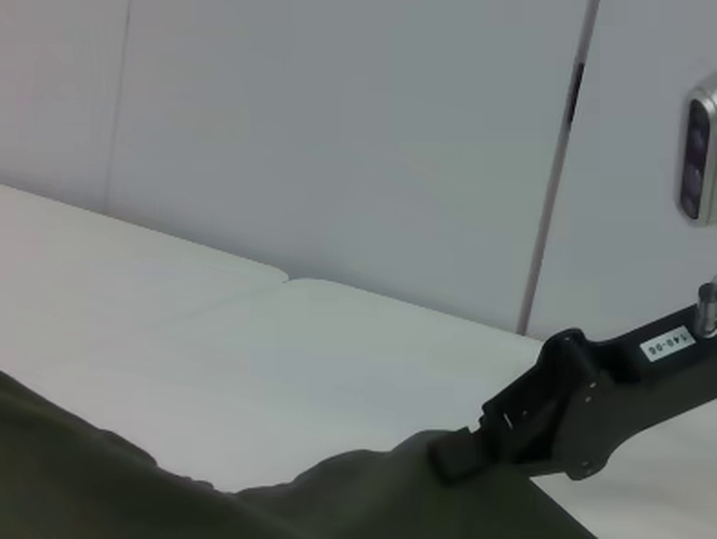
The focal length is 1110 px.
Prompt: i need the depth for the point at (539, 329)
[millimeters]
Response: 844

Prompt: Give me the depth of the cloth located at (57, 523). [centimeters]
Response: 42.7

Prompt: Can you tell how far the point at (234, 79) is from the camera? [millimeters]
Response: 916

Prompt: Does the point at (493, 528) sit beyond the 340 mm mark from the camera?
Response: yes

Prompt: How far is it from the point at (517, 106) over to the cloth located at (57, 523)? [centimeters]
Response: 50.7

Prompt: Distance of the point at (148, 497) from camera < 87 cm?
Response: yes

